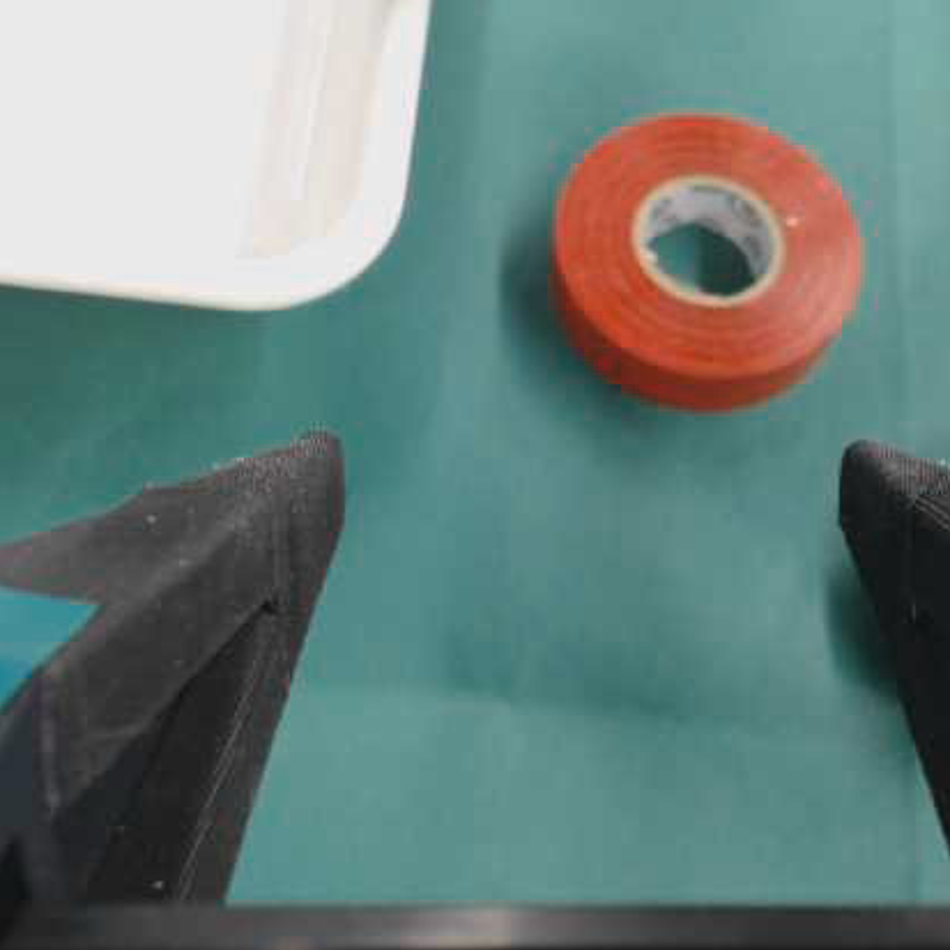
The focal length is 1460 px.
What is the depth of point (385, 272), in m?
0.35
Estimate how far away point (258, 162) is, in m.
0.35
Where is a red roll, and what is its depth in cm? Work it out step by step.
Location: (688, 350)
Edge pixels: (555, 263), (861, 263)
Size in the image = 861 - 555 = 306 px
True size ≈ 7.2 cm
Depth = focal length · true size / size in the image = 1460 · 7.2 / 306 = 34.4 cm
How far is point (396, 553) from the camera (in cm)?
31.5
